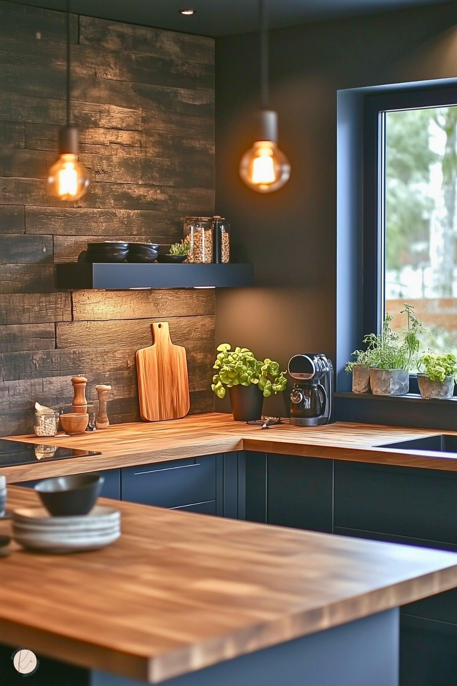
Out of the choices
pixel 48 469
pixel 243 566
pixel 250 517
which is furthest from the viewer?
pixel 250 517

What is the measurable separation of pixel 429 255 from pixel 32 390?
1.86 meters

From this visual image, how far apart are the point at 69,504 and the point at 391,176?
302cm

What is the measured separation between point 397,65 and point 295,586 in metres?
3.11

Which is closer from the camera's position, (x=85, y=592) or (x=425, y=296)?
(x=85, y=592)

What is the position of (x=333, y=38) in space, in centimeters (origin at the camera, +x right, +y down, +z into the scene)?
(48, -138, 457)

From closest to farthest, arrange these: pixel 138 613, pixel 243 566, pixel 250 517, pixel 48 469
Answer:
pixel 138 613 → pixel 243 566 → pixel 48 469 → pixel 250 517

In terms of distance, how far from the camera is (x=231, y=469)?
415cm

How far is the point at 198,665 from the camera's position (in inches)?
58.6

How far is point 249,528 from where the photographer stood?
233 centimetres

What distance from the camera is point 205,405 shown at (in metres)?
5.02

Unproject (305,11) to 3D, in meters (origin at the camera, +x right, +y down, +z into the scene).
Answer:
(0.34, -1.45, 4.42)

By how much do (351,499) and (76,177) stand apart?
5.38 feet

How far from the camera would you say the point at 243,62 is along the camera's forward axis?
4.88 metres

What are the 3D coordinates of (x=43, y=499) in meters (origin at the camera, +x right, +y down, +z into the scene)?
(-0.38, 0.32, 2.04)

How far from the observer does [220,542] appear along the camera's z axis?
85.6 inches

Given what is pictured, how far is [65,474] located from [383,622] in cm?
169

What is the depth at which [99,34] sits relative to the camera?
448 cm

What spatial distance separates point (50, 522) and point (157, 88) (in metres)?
3.13

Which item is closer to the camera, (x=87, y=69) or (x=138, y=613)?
(x=138, y=613)

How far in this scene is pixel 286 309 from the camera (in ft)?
15.7

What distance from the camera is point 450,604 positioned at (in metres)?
3.58

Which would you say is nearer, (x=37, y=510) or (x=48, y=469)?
(x=37, y=510)
